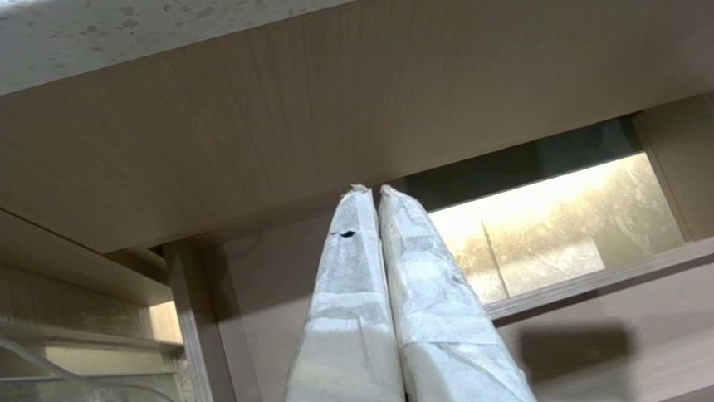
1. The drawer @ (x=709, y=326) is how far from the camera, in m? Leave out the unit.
0.721
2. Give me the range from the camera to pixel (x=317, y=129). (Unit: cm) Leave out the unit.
34.8
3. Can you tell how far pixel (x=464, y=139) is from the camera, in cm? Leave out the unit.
47.2
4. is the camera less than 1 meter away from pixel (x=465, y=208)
Yep
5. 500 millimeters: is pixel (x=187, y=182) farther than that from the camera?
Nope
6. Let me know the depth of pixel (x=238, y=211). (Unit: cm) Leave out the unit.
46.2
